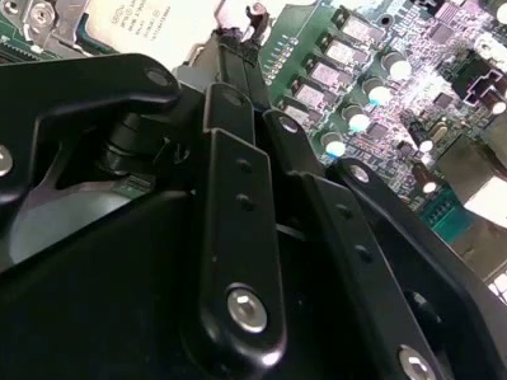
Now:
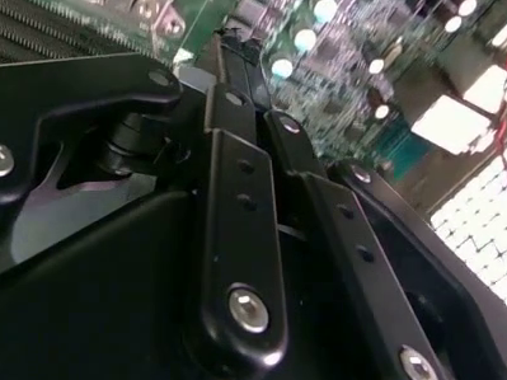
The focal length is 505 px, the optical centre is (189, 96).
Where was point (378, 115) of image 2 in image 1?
[425, 190]
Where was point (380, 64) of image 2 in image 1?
[430, 144]
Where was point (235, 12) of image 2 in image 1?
[293, 97]
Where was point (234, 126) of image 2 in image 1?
on the gripper
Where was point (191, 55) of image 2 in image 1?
hidden
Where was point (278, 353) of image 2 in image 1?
on the gripper
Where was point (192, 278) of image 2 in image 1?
on the gripper
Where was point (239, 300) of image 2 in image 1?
on the gripper
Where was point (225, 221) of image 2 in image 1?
on the gripper
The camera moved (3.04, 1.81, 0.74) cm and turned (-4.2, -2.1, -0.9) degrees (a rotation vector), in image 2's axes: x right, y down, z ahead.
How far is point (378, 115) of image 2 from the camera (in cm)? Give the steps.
In image 1: (425, 190)
Lens distortion: small
Corrected for the turn = (425, 190) rotated by (4.2, 2.1, 0.9) degrees = (444, 157)
Parallax in x = 444 − 378 = 66 px
Pixels from centre = 444 − 189 = 255 px
Depth = (focal length × move right − pixels from centre × move ahead) / parallax = (505 × 3.04 − 255 × 0.74) / 66 = (1535.2 − 188.7) / 66 = 1346.5 / 66 = 20.4 cm
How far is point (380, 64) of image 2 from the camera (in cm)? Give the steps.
In image 1: (430, 144)
Lens distortion: small
Corrected for the turn = (430, 144) rotated by (4.2, 2.1, 0.9) degrees = (451, 111)
Parallax in x = 451 − 380 = 71 px
Pixels from centre = 451 − 189 = 262 px
Depth = (focal length × move right − pixels from centre × move ahead) / parallax = (505 × 3.04 − 262 × 0.74) / 71 = (1535.2 − 193.88) / 71 = 1341.32 / 71 = 18.9 cm
